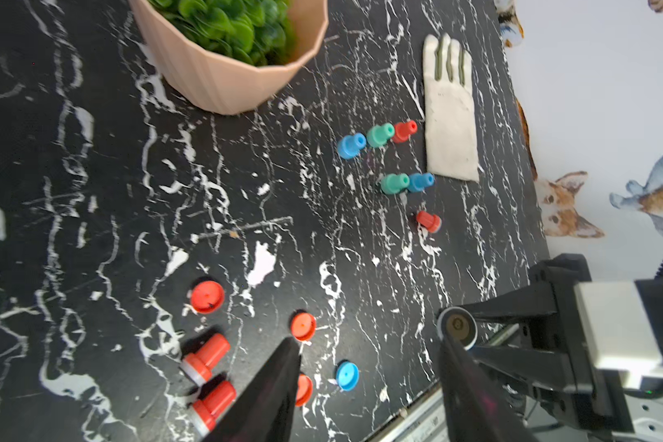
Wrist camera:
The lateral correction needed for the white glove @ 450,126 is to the right.
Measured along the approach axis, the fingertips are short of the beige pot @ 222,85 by 15.8 cm.
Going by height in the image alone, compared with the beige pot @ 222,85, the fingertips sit lower.
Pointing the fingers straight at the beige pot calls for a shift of 11.2 cm to the left and 6.3 cm up.
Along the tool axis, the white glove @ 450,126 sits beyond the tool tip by 42.2 cm.
